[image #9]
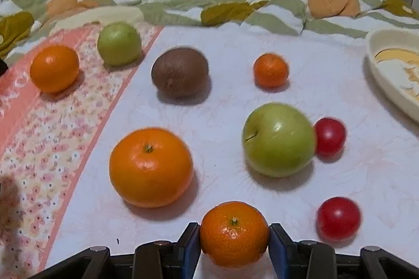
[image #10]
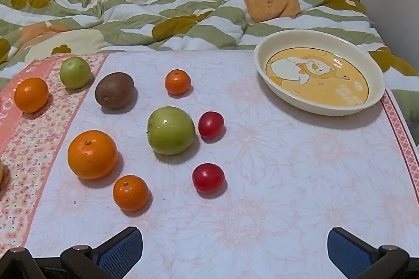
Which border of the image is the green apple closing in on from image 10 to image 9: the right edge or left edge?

right edge

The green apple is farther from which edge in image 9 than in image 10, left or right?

left

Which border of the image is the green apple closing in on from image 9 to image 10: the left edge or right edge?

left edge

